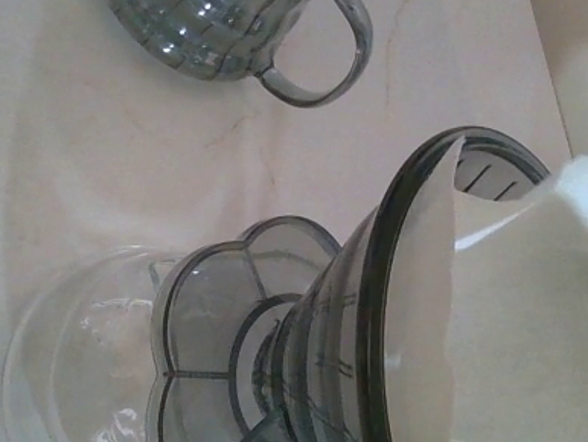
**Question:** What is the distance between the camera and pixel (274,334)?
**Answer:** 15.9 cm

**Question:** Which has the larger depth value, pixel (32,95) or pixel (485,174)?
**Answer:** Pixel (32,95)

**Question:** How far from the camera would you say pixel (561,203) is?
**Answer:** 14.3 cm

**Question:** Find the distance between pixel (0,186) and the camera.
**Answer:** 22.6 cm

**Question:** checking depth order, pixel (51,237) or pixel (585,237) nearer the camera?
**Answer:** Pixel (585,237)

